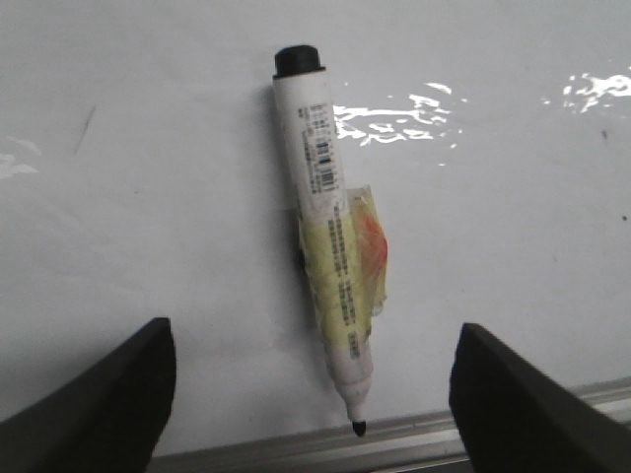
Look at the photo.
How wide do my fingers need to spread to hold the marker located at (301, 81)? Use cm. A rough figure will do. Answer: around 2 centimetres
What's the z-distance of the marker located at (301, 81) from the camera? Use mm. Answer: around 135 millimetres
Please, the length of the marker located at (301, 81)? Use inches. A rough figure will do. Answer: around 5 inches
